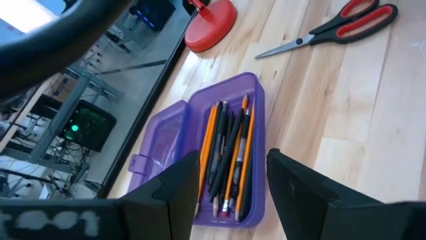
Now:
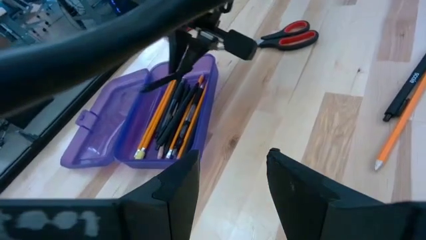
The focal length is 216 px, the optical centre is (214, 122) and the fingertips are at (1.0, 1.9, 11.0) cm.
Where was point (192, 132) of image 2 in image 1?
[248, 175]
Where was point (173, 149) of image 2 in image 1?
[229, 199]
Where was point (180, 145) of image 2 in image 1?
[236, 193]
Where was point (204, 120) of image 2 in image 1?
[258, 157]
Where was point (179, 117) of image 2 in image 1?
[229, 157]
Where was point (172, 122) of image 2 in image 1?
[222, 164]
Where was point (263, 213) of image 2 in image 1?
out of view
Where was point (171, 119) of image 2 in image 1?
[220, 160]
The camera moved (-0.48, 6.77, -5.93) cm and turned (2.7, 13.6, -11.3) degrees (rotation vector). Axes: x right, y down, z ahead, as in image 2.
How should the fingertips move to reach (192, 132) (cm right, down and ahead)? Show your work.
Match in image 1: (248, 175)
Lens distortion: small
Corrected for the turn = (248, 175) rotated by (-2.7, -13.6, 11.3) degrees = (185, 186)
Shift in y = 186 - 132 = 54 px
Pixels from centre = 186 - 122 = 64 px
Depth = (focal length * move down - pixels from centre * move ahead) / shift = (216 * 6.77 - 64 * (-5.93)) / 54 = (1462.32 - (-379.52)) / 54 = 1841.84 / 54 = 34.1 cm
Right of the camera = (x - centre x) * depth / focal length = (192 - 214) * 34.1 / 216 = -3.5 cm
Down from the camera = (y - centre y) * depth / focal length = (132 - 122) * 34.1 / 216 = 1.6 cm
From the fingertips = (right, down, depth) - fingertips = (-3.5, 1.6, 34.1) - (1.0, 1.9, 11.0) = (-4.5, -0.3, 23.1) cm
Is that point where the fingertips would close? no
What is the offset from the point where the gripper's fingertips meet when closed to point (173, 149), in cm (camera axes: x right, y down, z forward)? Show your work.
Match in image 1: (229, 199)
Lens distortion: small
Corrected for the turn = (229, 199) rotated by (-2.7, -13.6, 11.3) degrees = (160, 209)
Shift in y = 209 - 149 = 60 px
Pixels from centre = 209 - 122 = 87 px
Depth = (focal length * move down - pixels from centre * move ahead) / shift = (216 * 6.77 - 87 * (-5.93)) / 60 = (1462.32 - (-515.91)) / 60 = 1978.23 / 60 = 33.0 cm
Right of the camera = (x - centre x) * depth / focal length = (173 - 214) * 33.0 / 216 = -6.3 cm
Down from the camera = (y - centre y) * depth / focal length = (149 - 122) * 33.0 / 216 = 4.1 cm
From the fingertips = (right, down, depth) - fingertips = (-6.3, 4.1, 33.0) - (1.0, 1.9, 11.0) = (-7.3, 2.2, 22.0) cm
Is that point where the fingertips would close? no
